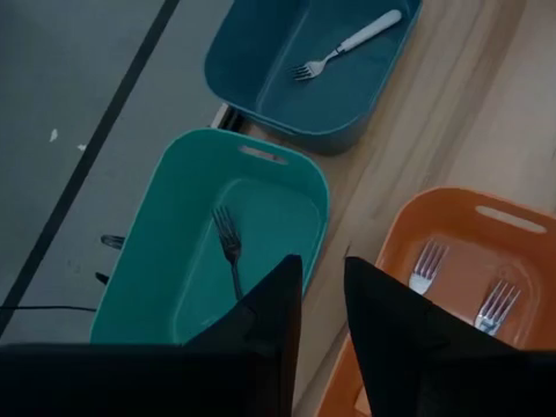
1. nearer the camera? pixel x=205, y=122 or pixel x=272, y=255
Pixel x=272, y=255
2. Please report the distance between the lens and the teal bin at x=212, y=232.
~48.8 centimeters
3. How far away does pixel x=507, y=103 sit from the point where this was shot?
~42.8 centimeters
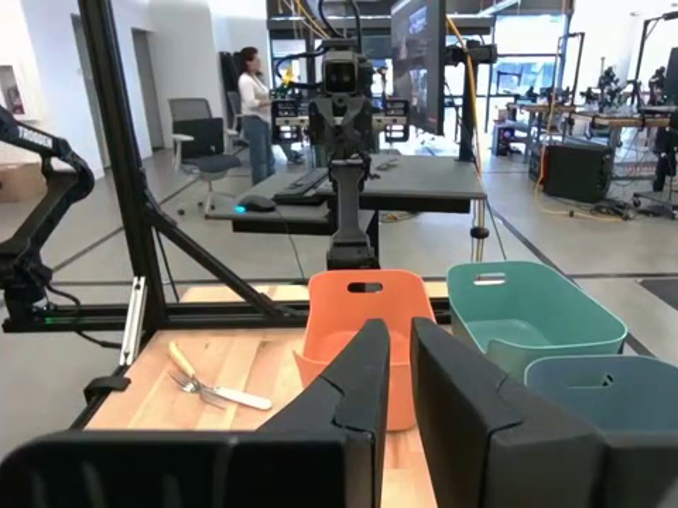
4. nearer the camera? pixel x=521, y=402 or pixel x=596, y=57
Pixel x=521, y=402
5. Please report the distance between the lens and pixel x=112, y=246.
~383.2 centimeters
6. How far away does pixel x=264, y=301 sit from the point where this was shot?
~84.3 centimeters
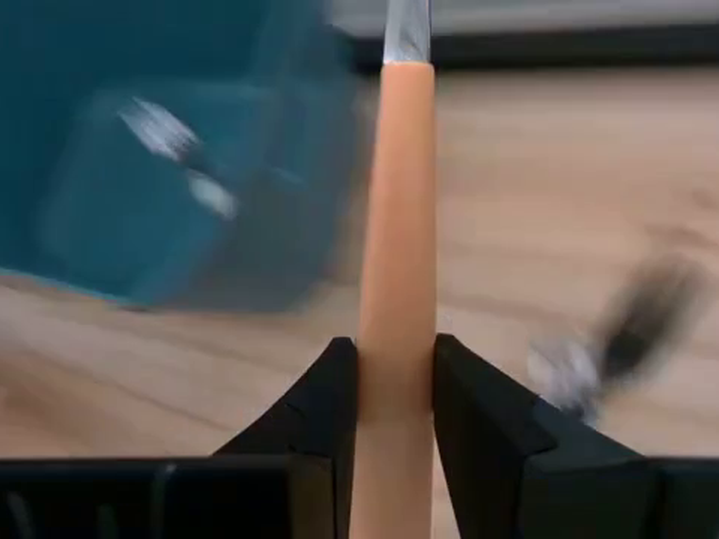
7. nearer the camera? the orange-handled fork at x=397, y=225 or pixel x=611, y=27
The orange-handled fork at x=397, y=225
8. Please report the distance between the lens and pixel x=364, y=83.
~29.2 centimeters
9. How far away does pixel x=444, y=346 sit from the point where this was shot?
~10.0 centimeters
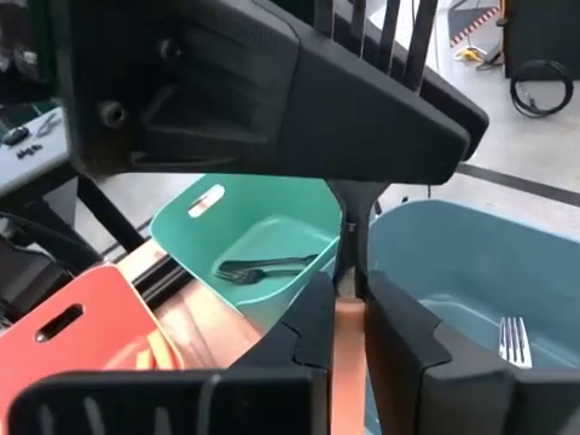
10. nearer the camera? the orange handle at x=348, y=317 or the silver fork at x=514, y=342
The orange handle
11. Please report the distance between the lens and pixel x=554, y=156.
~162.7 centimeters
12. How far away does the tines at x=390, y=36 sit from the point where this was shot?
~8.8 centimeters
